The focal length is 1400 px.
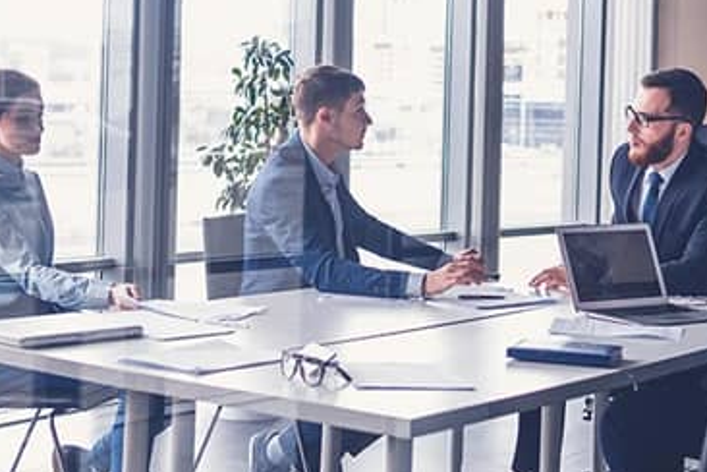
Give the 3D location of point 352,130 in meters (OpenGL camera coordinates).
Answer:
(0.00, 0.31, -4.08)

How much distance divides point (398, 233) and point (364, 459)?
1709mm

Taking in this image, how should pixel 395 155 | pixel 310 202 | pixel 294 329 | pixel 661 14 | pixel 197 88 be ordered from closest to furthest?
pixel 294 329
pixel 310 202
pixel 197 88
pixel 395 155
pixel 661 14

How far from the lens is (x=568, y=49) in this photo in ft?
27.0

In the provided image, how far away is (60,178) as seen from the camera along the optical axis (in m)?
4.46

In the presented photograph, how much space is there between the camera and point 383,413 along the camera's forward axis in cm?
243

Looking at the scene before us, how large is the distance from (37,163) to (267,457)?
1.21m

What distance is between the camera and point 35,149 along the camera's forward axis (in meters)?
3.93

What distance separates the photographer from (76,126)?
4.74 metres

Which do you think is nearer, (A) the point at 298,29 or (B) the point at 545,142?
(A) the point at 298,29

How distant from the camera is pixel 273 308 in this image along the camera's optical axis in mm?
3631

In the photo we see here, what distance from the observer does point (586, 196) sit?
834cm

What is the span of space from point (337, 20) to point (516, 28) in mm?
1524

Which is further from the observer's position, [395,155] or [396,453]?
[395,155]

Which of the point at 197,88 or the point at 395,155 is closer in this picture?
the point at 197,88

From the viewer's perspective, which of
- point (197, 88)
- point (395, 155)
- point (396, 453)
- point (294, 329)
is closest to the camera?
point (396, 453)

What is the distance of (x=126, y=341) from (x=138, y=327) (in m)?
0.07

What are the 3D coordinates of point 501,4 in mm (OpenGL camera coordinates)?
(798, 1251, -7509)

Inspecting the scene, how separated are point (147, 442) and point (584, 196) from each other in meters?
5.74

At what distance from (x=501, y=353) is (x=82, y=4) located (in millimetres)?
2135

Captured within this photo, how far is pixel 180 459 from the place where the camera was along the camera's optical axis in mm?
2945

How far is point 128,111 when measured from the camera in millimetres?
5585

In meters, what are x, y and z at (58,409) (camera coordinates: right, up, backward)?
(-0.61, -0.36, -3.06)
